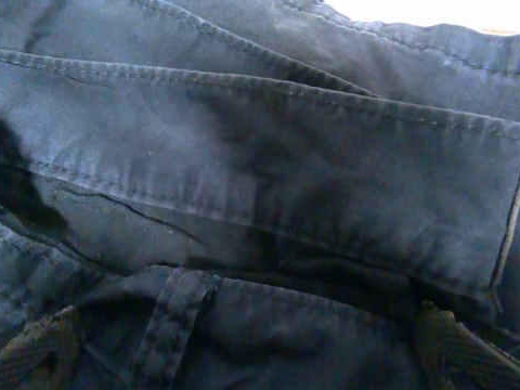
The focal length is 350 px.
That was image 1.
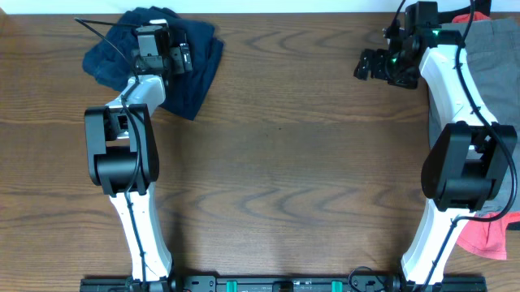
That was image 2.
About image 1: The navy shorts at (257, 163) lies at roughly 12.2 cm from the camera.
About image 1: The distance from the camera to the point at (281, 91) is 12.5 cm.
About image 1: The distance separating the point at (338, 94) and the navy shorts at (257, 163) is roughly 3.7 cm.
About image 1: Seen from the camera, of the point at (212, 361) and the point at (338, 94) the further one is the point at (338, 94).
